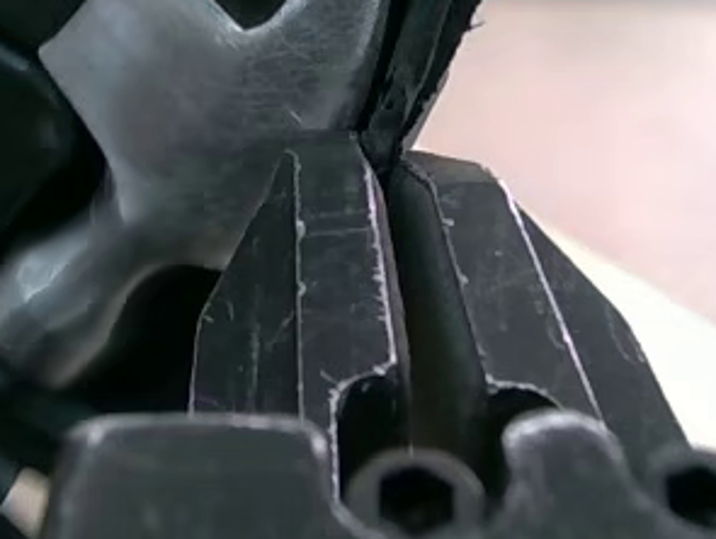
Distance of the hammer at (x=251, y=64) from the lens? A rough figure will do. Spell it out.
Three inches.
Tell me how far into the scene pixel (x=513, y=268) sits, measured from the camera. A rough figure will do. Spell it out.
Three inches.
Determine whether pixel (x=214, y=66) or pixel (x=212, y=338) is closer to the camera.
Pixel (x=212, y=338).
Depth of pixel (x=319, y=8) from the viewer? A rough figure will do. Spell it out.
Three inches.
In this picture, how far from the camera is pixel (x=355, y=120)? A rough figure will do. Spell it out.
Three inches.
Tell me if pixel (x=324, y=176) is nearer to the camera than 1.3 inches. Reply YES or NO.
NO.
